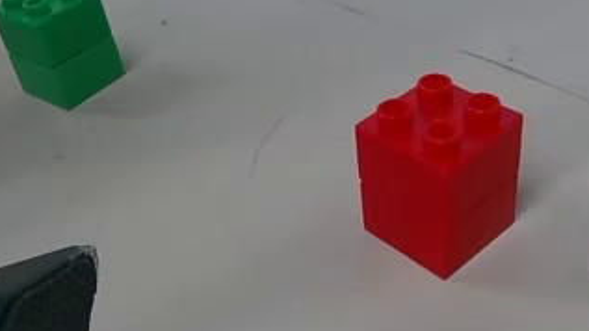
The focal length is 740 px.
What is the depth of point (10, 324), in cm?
7.2
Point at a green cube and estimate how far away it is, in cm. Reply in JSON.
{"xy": [49, 21], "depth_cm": 26.4}
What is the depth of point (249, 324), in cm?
18.6
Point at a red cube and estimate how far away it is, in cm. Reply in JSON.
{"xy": [441, 145], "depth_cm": 16.8}
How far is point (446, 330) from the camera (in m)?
0.174
